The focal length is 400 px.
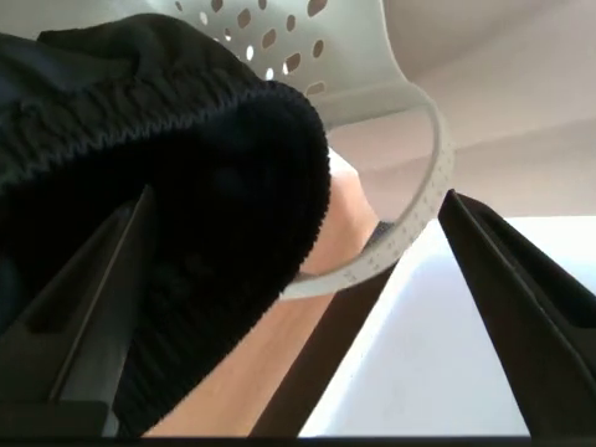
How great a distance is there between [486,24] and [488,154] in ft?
0.530

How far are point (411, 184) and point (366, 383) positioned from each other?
0.934ft

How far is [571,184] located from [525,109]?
0.098m

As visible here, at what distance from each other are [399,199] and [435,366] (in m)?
0.268

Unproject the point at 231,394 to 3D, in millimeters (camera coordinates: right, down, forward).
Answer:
(-97, 246, 575)

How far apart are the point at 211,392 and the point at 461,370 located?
12.94 inches

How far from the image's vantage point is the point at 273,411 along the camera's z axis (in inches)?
22.52

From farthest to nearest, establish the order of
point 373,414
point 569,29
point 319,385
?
point 319,385 → point 373,414 → point 569,29

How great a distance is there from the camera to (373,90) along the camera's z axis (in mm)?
288

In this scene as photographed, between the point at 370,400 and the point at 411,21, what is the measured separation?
1.369ft

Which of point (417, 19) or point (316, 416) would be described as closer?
point (417, 19)

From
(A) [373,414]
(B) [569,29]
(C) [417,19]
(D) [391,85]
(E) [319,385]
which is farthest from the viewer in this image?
(E) [319,385]

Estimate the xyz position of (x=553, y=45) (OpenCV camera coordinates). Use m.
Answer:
(0.212, -0.149, 0.350)

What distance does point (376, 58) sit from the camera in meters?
0.287

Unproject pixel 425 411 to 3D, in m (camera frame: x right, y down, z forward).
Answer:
(0.133, 0.198, 0.434)

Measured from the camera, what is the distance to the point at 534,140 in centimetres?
44.0

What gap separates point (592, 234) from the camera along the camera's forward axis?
1.440 feet

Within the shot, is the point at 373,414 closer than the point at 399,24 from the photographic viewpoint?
No

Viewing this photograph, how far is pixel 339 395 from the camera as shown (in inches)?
20.60

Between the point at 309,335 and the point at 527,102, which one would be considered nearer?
the point at 527,102

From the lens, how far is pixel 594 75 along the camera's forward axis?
0.353 metres

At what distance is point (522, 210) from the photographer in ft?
1.661

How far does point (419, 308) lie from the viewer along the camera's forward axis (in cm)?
53.3
